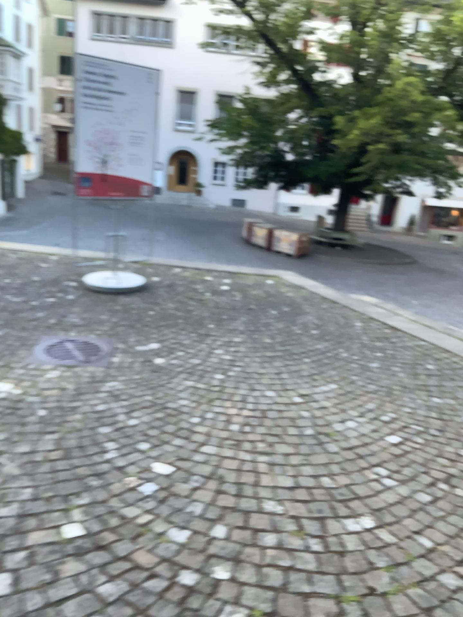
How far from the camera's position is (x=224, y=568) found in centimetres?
179

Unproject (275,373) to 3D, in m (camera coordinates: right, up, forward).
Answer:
(0.32, -0.51, 3.73)

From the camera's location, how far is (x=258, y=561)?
6.05 ft

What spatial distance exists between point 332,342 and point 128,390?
198cm

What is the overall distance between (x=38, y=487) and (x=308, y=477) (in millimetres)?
1194

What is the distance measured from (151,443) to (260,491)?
0.64 meters

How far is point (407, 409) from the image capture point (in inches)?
130

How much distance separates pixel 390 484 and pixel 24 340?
2.86 metres

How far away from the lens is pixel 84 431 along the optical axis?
269cm

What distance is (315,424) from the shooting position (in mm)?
3004

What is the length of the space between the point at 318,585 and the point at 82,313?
3479mm

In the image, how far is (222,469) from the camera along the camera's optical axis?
7.97 feet

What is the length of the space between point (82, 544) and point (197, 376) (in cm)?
179

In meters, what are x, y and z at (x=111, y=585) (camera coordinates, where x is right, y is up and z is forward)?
(-0.38, -0.91, 1.68)

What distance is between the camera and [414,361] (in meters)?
4.22

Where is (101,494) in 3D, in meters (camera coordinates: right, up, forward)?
(-0.54, -0.80, 2.16)

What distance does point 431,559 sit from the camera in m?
1.98

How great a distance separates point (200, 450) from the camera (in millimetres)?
2594
